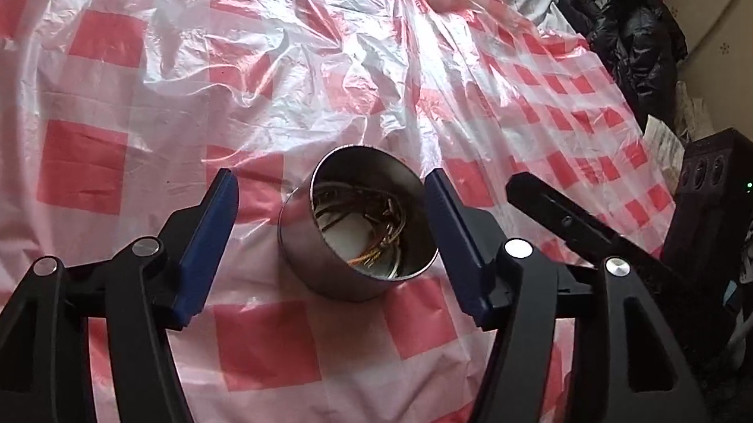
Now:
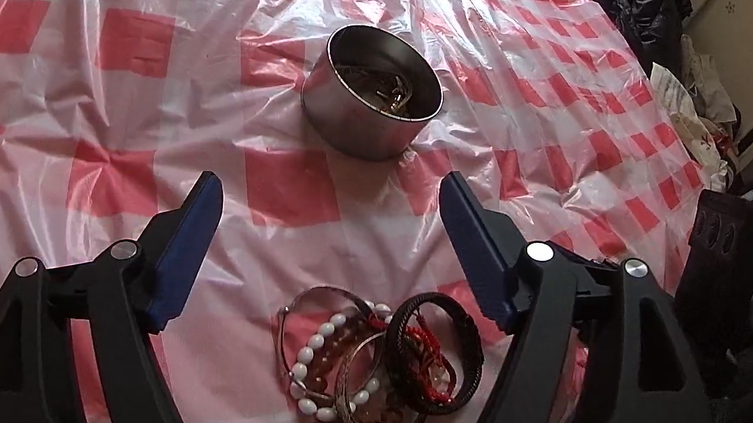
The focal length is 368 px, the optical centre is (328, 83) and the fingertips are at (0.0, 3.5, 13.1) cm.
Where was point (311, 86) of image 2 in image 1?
[290, 219]
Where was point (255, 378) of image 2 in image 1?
out of view
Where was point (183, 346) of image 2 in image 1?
out of view
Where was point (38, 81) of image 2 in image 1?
out of view
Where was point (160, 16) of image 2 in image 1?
[110, 132]
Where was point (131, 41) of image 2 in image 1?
[77, 167]
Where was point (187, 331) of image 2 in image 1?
out of view
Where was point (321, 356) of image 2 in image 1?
out of view
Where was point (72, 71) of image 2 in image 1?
[13, 206]
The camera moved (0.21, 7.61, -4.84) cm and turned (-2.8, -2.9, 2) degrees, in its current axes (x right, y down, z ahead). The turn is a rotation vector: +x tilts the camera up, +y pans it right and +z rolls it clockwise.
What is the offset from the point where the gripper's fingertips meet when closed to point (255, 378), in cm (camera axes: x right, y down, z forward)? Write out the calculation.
Match in image 1: out of view, so can't triangulate
Estimated depth ≈ 12.8 cm
Right of the camera ≈ -3.4 cm
Down from the camera ≈ 13.9 cm
From the fingertips = (right, down, depth) - fingertips = (-3.4, 13.9, 12.8) - (0.0, 3.5, 13.1) = (-3.4, 10.4, -0.3) cm
Is that point where the fingertips would close? no
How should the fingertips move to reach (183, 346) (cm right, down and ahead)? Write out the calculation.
Match in image 1: out of view, so can't triangulate
Estimated depth ≈ 12.5 cm
Right of the camera ≈ -6.5 cm
Down from the camera ≈ 11.9 cm
From the fingertips = (right, down, depth) - fingertips = (-6.5, 11.9, 12.5) - (0.0, 3.5, 13.1) = (-6.5, 8.4, -0.6) cm
Is that point where the fingertips would close? no
